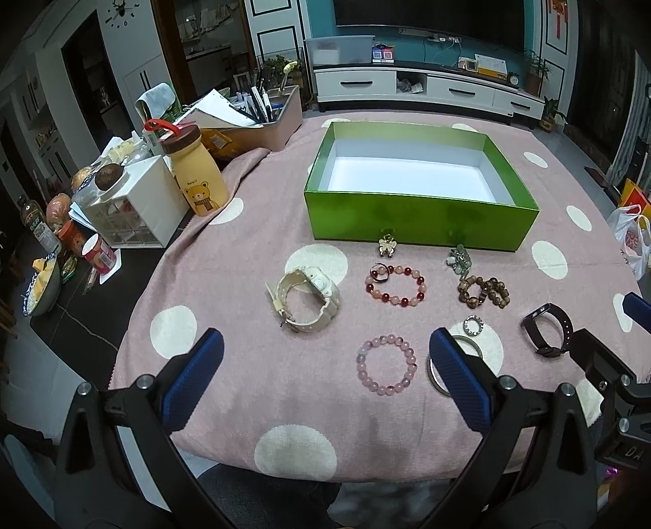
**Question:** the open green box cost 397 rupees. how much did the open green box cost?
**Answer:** 397 rupees

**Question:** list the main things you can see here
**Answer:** there's an open green box, beaded bracelets, a cream watch, a black wristband, some small rings, a yellow bear bottle, a spotted pink cloth and a white tv stand.

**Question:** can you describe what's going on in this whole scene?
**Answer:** a table covered with a spotted pink cloth has bracelets, watches and other small accessories spread out near an open green box. black gripper jaws with blue pads reach in from the bottom and right edges. behind the table there's a room with a white tv stand, and the left side has a dark counter crowded with household items.

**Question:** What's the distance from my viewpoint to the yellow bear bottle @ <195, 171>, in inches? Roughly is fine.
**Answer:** 12 inches, roughly.

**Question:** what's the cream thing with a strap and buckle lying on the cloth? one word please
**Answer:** watch

